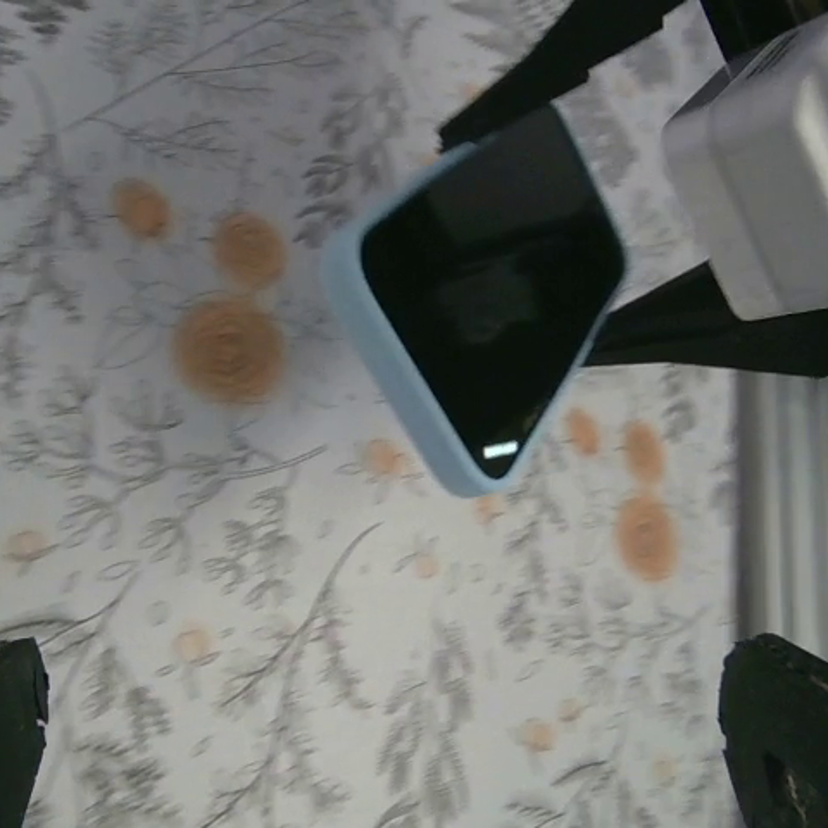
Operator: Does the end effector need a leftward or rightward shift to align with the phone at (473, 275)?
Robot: right
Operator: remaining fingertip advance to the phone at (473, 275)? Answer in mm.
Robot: roughly 122 mm
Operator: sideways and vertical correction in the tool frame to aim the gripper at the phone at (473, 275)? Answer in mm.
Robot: right by 24 mm and up by 21 mm
